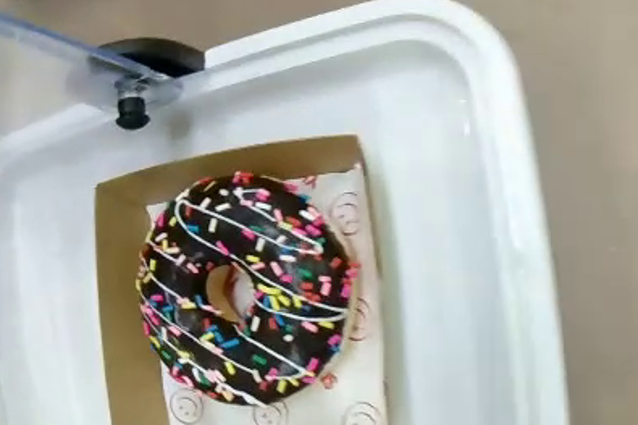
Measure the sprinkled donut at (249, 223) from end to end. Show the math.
Actual size: about 8.9 cm
Opposite edges: (219, 398), (268, 179)
Apparent size = sqrt((268 - 219)^2 + (398 - 179)^2) = 224 px
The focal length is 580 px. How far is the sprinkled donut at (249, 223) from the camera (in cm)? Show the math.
Distance from the camera = focal length * actual size / apparent size = 580 * 8.9 / 224 = 23.0 cm
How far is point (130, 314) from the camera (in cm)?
26.0
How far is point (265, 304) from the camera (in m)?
0.214
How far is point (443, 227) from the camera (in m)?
0.229
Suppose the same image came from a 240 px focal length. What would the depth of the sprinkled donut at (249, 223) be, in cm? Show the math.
Distance from the camera = focal length * actual size / apparent size = 240 * 8.9 / 224 = 9.5 cm
